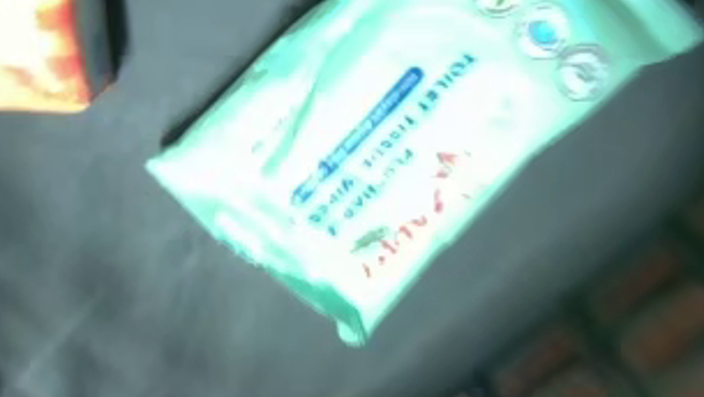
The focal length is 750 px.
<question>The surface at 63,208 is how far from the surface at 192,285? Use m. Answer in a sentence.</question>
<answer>In the real scene, the surface at 192,285 and the surface at 63,208 are separated by 0.048 m, point to point.</answer>
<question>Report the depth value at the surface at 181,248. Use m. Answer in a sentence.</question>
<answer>The camera sees the surface at 181,248 at a depth of 0.241 m.</answer>
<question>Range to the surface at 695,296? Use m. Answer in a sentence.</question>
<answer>Measured from the camera, the surface at 695,296 is 0.199 m away.</answer>
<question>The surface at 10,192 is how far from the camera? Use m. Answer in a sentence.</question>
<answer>The surface at 10,192 has a depth from the camera of 0.234 m.</answer>
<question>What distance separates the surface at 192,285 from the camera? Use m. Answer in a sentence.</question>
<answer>The camera sees the surface at 192,285 at a depth of 0.246 m.</answer>
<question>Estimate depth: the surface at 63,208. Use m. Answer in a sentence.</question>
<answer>The surface at 63,208 lies at roughly 0.236 m from the camera.</answer>
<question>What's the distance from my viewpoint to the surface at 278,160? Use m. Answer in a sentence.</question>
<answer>By my estimate, the surface at 278,160 is 0.210 m from the camera.</answer>
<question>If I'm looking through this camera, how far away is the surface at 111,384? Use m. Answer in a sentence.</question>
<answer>By my estimate, the surface at 111,384 is 0.257 m from the camera.</answer>
